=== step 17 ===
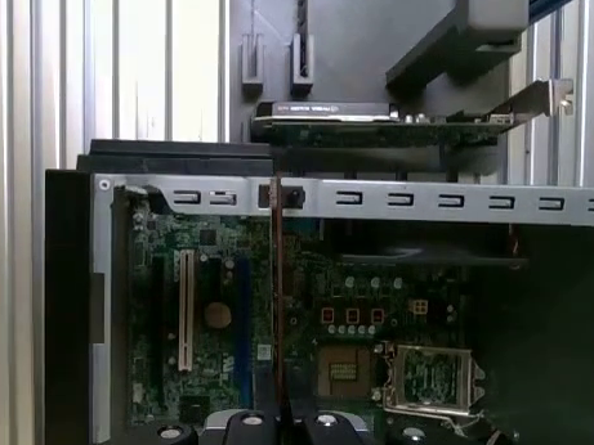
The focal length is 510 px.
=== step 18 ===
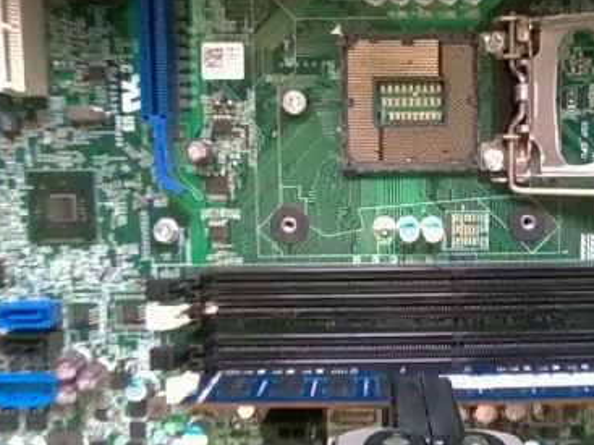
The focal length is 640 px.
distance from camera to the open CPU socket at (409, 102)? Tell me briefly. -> Estimated at 7.8 inches.
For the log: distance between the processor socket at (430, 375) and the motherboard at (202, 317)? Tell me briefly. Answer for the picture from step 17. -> That's roughly 6.9 inches.
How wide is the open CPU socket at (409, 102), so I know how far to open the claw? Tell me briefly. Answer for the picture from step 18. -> About 1.6 inches.
